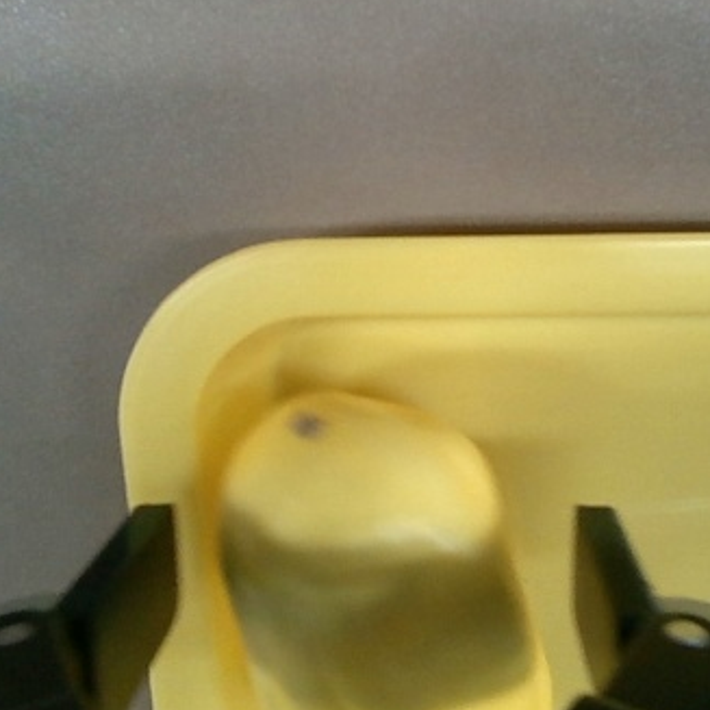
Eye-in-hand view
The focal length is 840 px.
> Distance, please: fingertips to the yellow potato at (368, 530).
0.025 metres
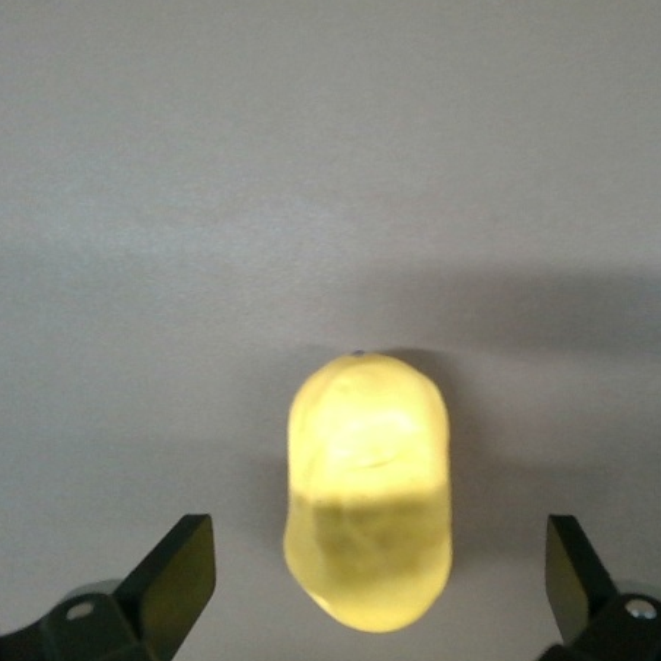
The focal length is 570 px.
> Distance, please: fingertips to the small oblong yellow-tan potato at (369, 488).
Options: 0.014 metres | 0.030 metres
0.030 metres
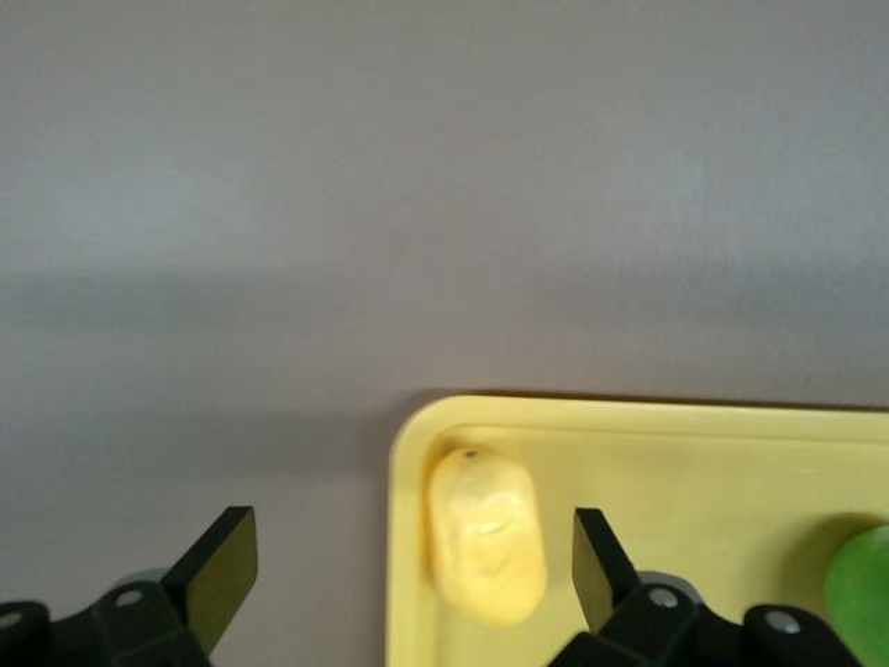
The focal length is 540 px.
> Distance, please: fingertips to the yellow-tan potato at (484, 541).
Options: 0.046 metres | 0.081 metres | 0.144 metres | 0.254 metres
0.081 metres
